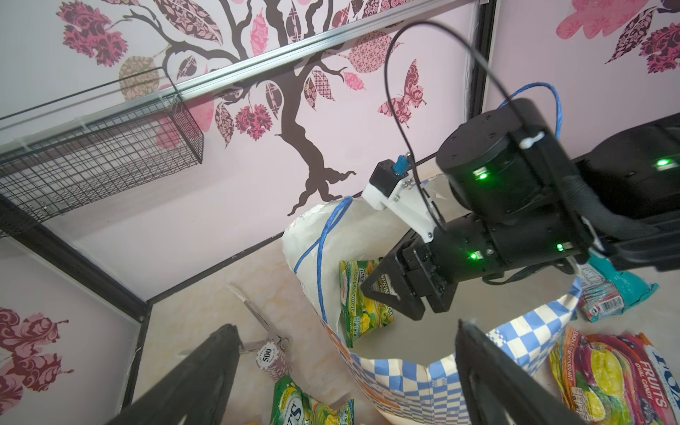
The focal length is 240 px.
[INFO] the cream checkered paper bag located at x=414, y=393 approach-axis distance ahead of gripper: 4.1 centimetres
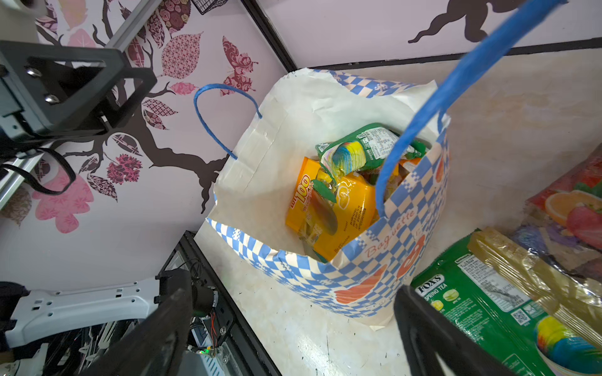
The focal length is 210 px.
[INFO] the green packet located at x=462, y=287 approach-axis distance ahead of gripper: 12.9 centimetres
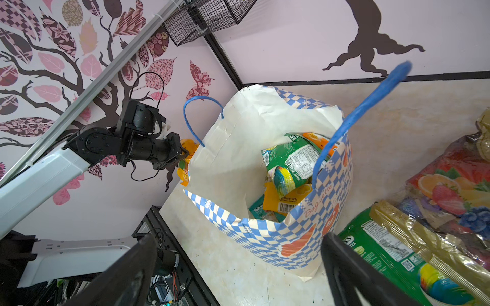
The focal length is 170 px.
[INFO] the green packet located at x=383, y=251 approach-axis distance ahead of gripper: 12.7 centimetres
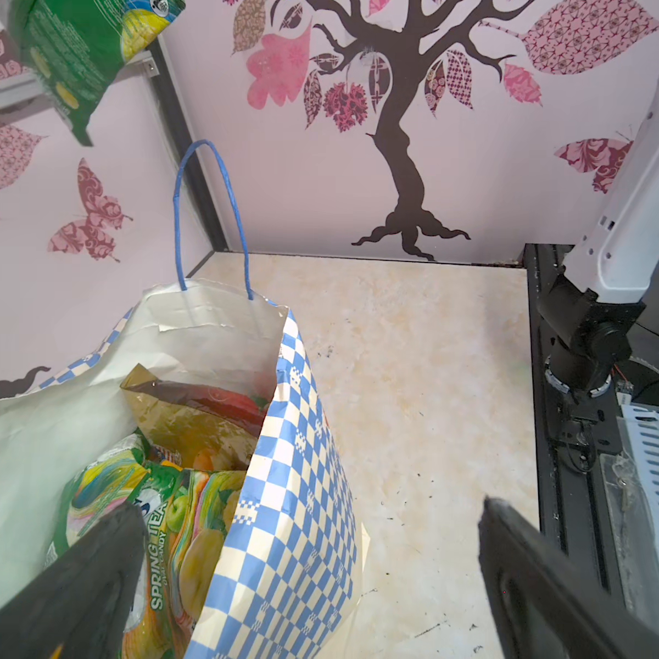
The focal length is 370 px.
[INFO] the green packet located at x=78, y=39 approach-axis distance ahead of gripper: 23.0 centimetres
